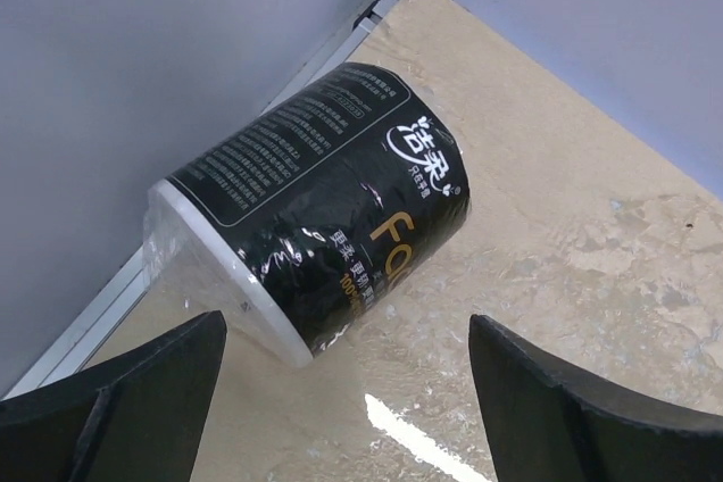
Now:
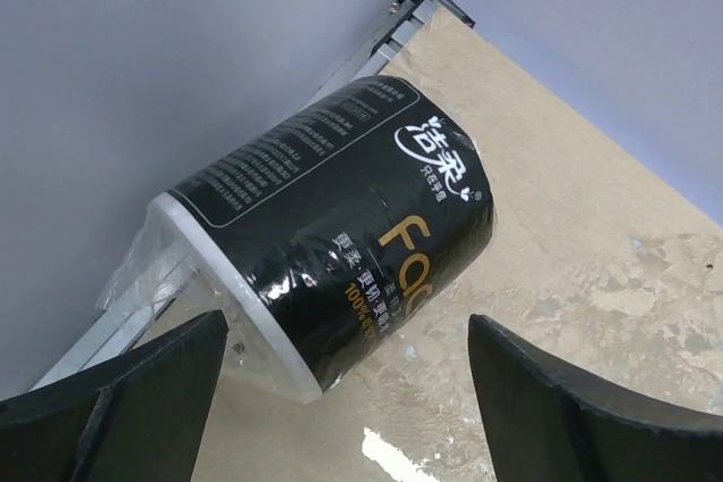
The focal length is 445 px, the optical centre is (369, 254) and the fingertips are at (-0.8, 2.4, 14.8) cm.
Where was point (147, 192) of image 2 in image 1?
[146, 174]
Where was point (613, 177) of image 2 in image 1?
[593, 141]
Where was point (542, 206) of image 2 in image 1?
[521, 170]
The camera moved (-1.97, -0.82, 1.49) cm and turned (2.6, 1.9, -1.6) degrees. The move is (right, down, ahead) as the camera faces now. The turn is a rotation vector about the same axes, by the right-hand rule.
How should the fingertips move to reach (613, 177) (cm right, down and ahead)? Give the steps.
In image 1: (593, 141)
Lens distortion: small
Corrected for the turn = (593, 141) rotated by (-2.6, -1.9, 1.6) degrees = (575, 170)
Parallax in x = 575 - 613 = -38 px
Pixels from centre = 575 - 369 = 206 px
Depth = (focal length · move right - pixels from centre · move ahead) / parallax = (445 · (-1.97) - 206 · 1.49) / (-38) = (-876.65 - 306.94) / (-38) = -1183.59 / (-38) = 31.1 cm
Right of the camera = (x - centre x) · depth / focal length = (613 - 369) · 31.1 / 445 = 17.1 cm
Down from the camera = (y - centre y) · depth / focal length = (177 - 254) · 31.1 / 445 = -5.4 cm
Offset = (right, down, depth) - fingertips = (17.1, -5.4, 31.1) - (-0.8, 2.4, 14.8) = (17.9, -7.8, 16.3) cm
If I closed now, would that point be between the fingertips? no
